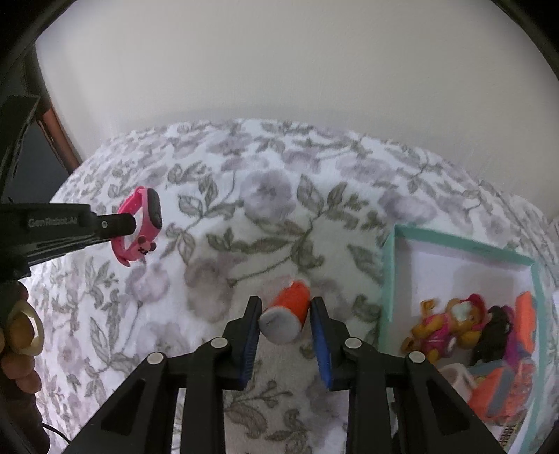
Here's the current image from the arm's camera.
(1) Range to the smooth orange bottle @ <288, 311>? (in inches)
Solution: 4.0 in.
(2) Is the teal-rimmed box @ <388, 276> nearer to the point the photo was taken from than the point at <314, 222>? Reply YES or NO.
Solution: YES.
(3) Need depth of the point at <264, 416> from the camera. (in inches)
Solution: 4.7 in.
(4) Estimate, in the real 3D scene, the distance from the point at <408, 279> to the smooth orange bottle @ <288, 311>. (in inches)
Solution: 4.9 in.
